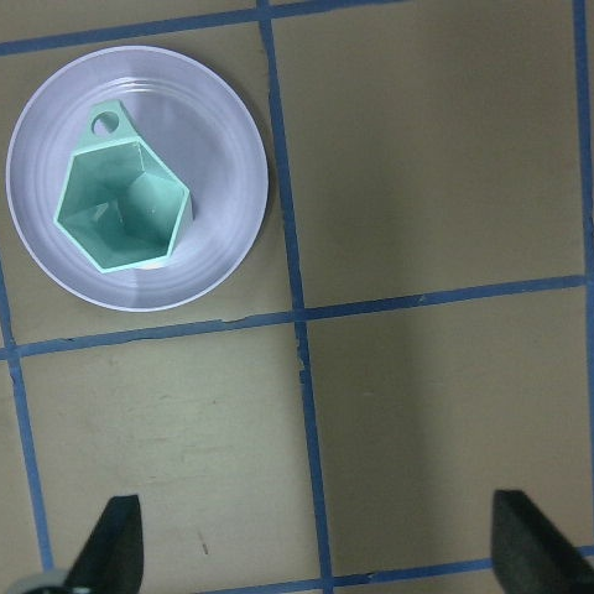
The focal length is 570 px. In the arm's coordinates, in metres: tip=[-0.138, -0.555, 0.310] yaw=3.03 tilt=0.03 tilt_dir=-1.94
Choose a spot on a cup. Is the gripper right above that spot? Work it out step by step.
Cup: at (123, 210)
Spot straight below the gripper: (282, 337)
Error right in the picture ≈ -0.127 m
Error up in the picture ≈ 0.107 m
Picture right, in the arm's axes = (cos(yaw), sin(yaw)) = (cos(3.03), sin(3.03)) = (-0.994, 0.111)
Picture up, in the arm's axes = (-sin(yaw), cos(yaw)) = (-0.111, -0.994)
Move = error right × picture right + error up × picture up = -0.127 × (-0.994, 0.111) + 0.107 × (-0.111, -0.994) = (0.114, -0.120) m
Target = tip + move = (-0.138, -0.555) + (0.114, -0.120) = (-0.024, -0.675) m
Length of the move = √(0.114² + (-0.120)²) = 0.166 m
Lined up (within 0.02 m)? 0.166 ≥ 0.02, so no
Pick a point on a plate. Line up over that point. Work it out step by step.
Plate: at (223, 137)
Spot straight below the gripper: (282, 337)
Error right in the picture ≈ -0.044 m
Error up in the picture ≈ 0.161 m
Picture right, in the arm's axes = (cos(yaw), sin(yaw)) = (cos(3.03), sin(3.03)) = (-0.994, 0.111)
Picture up, in the arm's axes = (-sin(yaw), cos(yaw)) = (-0.111, -0.994)
Move = error right × picture right + error up × picture up = -0.044 × (-0.994, 0.111) + 0.161 × (-0.111, -0.994) = (0.026, -0.165) m
Target = tip + move = (-0.138, -0.555) + (0.026, -0.165) = (-0.112, -0.720) m
Length of the move = √(0.026² + (-0.165)²) = 0.167 m
Lined up to begin with (within 0.02 m)? 0.167 ≥ 0.02, so no
